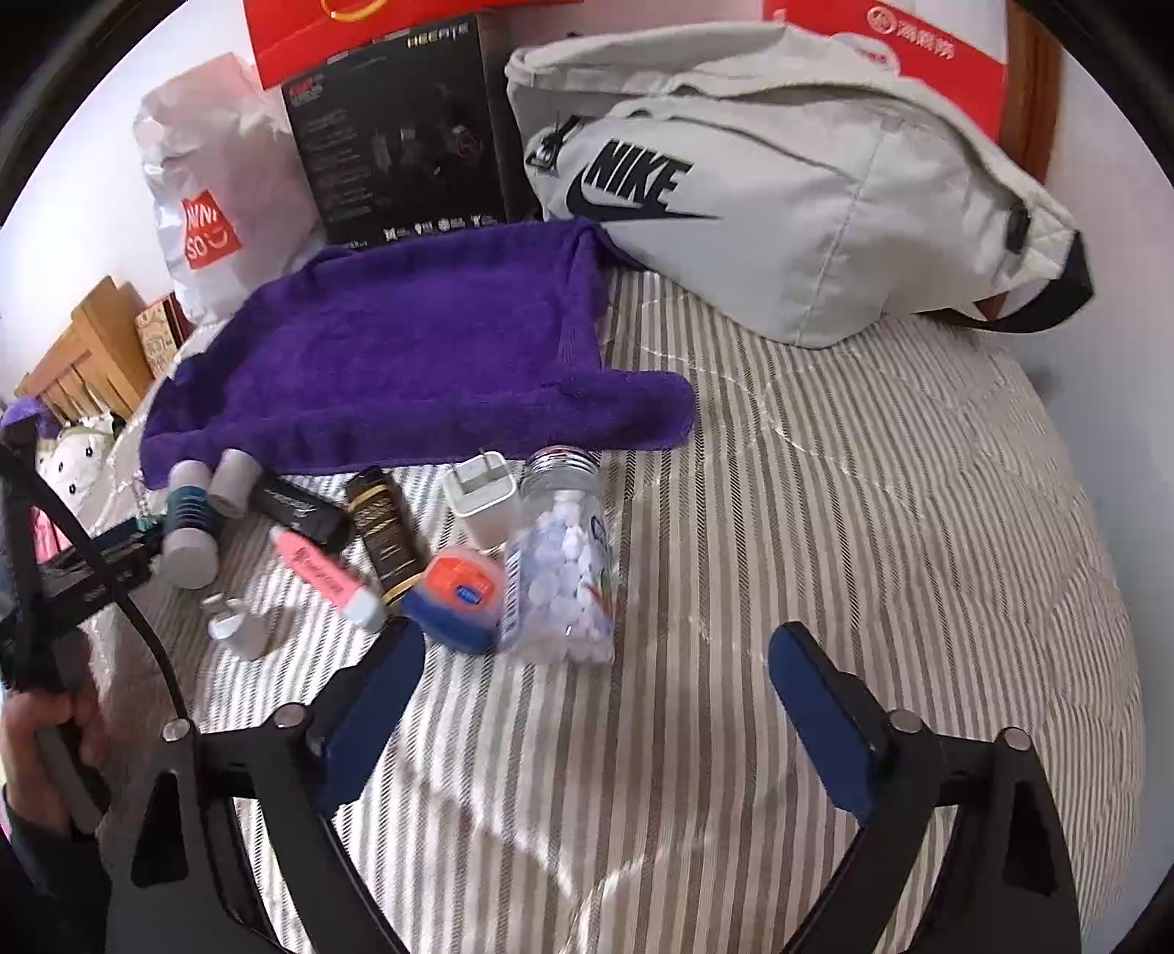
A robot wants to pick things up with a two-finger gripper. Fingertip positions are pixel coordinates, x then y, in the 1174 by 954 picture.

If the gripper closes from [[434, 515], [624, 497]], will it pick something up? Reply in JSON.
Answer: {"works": true}

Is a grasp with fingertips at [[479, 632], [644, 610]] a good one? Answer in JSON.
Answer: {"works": true}

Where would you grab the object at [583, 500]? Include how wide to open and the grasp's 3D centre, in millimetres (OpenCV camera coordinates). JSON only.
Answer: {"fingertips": [[489, 578], [630, 552]], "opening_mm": 55, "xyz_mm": [-14, 25, 170]}

